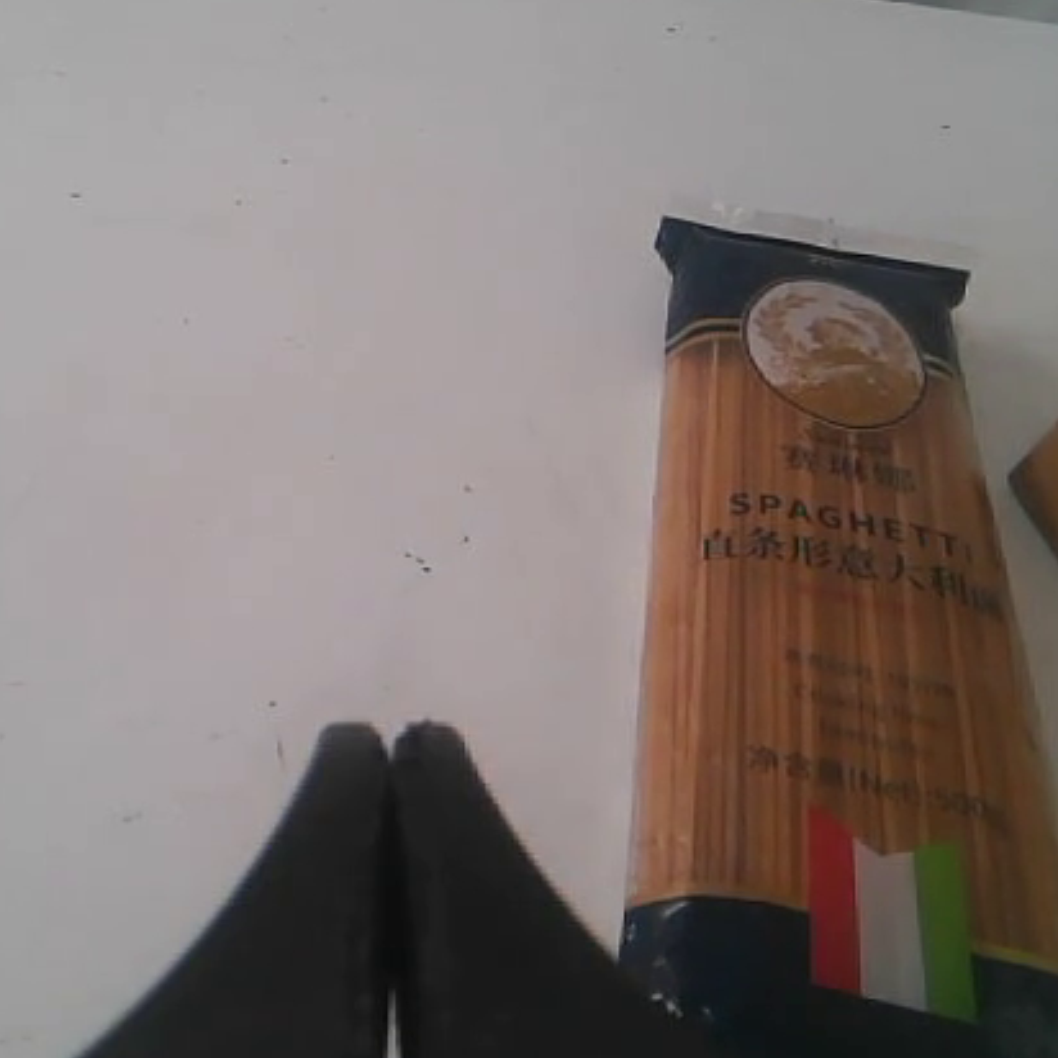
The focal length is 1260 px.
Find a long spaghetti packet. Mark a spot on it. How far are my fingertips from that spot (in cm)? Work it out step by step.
Where the fingertips would meet: pixel (389, 817), depth: about 12.0 cm
Long spaghetti packet: pixel (851, 897), depth: about 24.1 cm
Forward = object depth - fingertip depth = 24.1 - 12.0 = 12.1 cm
Right of the fingertips: about 8.9 cm
Down from the fingertips: about 4.7 cm
Total distance = sqrt(forward^2 + right^2 + down^2) = sqrt(12.1^2 + 8.9^2 + 4.7^2) = 15.7 cm
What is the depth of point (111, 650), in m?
0.304
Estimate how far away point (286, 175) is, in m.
0.480
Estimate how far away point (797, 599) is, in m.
0.293
